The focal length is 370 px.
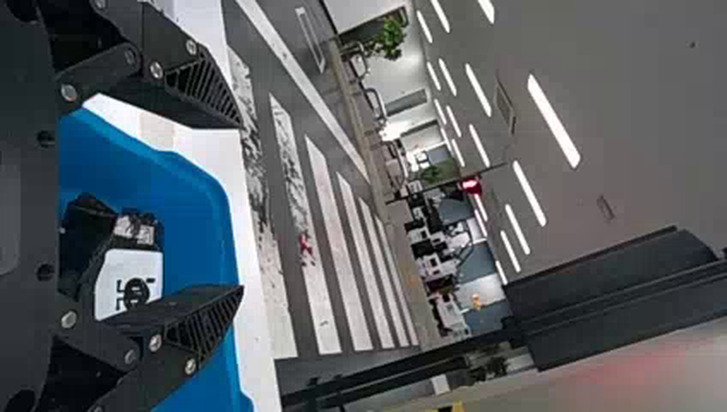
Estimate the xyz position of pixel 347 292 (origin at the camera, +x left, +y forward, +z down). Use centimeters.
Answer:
(20.4, 344.0, 81.6)

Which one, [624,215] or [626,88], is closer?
[626,88]

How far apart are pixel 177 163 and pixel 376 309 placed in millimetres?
4098

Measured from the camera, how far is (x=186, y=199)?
35.4 cm

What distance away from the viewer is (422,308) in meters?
7.004

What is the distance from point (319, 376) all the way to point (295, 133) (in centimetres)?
227.4

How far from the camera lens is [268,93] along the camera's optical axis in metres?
3.299

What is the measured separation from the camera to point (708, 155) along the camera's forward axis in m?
2.315

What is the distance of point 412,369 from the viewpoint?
1.415 metres

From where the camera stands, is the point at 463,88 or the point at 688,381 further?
the point at 463,88

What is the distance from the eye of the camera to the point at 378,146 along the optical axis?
7.760m

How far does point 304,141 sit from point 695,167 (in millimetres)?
3181

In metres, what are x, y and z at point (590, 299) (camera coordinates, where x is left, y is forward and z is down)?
(-0.788, 1.317, 0.339)

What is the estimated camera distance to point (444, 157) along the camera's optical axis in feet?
24.972

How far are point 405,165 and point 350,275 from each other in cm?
441.9

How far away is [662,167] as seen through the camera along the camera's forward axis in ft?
9.125

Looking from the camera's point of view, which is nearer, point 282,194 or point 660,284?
point 660,284
